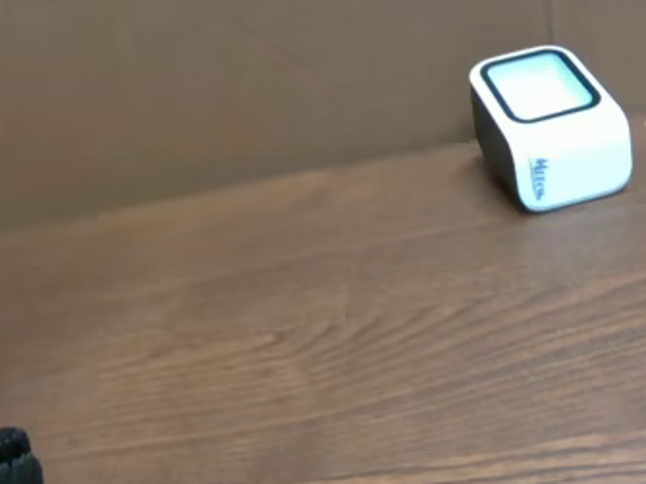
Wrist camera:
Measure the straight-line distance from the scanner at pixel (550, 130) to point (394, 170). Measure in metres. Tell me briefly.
Straight line: 0.175 m.
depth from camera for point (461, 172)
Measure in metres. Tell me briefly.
Roughly 0.553 m from the viewpoint.
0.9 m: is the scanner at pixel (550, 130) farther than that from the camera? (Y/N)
N.
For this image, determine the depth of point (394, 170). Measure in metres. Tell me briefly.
0.590 m or so.
